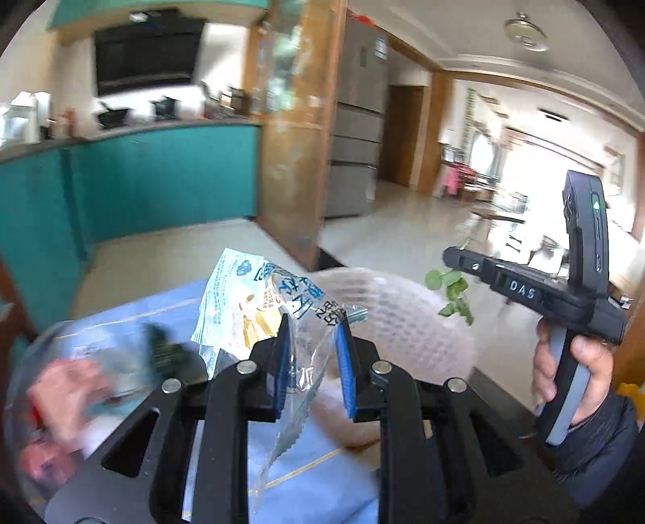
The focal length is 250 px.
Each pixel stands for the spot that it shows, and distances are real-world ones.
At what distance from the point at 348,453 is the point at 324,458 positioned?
0.026 m

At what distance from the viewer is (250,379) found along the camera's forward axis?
0.075m

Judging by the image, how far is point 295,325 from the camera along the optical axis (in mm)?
121

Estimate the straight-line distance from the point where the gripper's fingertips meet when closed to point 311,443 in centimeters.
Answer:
17.3

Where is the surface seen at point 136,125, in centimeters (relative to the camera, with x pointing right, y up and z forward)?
(-114.7, 87.5, 112.6)

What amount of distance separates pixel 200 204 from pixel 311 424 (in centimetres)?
172.6

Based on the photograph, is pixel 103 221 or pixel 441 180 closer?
pixel 103 221

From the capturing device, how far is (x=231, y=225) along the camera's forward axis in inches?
71.47

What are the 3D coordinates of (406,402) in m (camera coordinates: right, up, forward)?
(0.027, -0.042, 0.060)

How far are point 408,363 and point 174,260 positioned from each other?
1.359 meters

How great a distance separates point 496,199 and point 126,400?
18.497 feet

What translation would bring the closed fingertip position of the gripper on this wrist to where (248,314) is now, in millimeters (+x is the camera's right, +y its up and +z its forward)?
(-38, 3, 11)

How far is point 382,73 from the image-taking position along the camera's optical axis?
170.8 centimetres

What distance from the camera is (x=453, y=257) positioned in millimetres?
211

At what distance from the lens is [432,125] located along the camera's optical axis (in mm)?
3671

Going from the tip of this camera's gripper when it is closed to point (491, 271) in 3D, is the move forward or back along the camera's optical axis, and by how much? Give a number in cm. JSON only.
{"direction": "forward", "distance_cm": 2.6}

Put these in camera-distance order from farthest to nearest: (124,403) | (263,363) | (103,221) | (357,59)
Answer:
1. (357,59)
2. (103,221)
3. (124,403)
4. (263,363)

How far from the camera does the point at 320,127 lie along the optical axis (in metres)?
1.052

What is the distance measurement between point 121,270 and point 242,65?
1.955 m

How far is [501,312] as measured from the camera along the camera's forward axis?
124.8cm

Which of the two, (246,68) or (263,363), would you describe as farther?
(246,68)

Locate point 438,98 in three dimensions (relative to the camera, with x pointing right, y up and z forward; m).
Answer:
(2.285, 2.961, 3.391)

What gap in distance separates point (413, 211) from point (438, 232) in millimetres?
684

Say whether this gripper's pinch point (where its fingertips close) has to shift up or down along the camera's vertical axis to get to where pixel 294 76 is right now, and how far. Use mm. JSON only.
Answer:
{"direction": "up", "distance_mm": 1103}

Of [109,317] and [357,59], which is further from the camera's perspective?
[357,59]

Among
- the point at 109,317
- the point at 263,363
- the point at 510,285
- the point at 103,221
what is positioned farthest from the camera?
the point at 103,221

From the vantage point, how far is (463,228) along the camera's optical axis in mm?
2594
